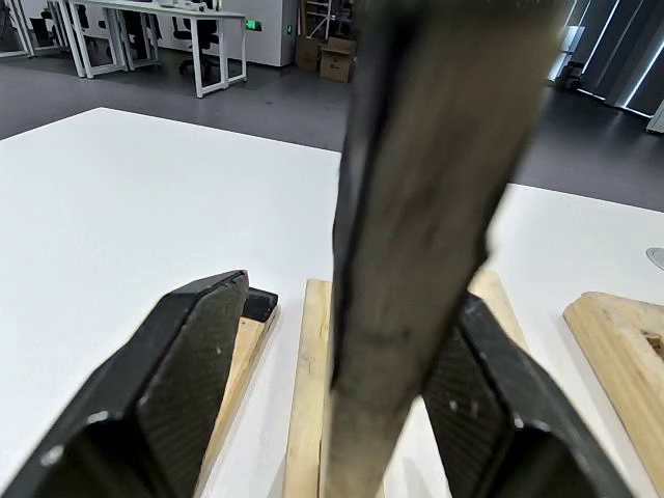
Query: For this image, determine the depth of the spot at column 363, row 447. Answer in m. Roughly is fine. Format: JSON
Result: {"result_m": 0.07}
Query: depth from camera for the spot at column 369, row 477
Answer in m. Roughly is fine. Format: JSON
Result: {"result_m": 0.08}
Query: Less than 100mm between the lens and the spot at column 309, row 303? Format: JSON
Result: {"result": false}
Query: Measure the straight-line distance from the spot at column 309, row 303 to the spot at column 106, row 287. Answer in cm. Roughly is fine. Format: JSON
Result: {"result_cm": 12}
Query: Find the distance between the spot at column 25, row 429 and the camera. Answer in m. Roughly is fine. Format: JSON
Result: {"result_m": 0.13}
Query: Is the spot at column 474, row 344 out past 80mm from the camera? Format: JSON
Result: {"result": false}
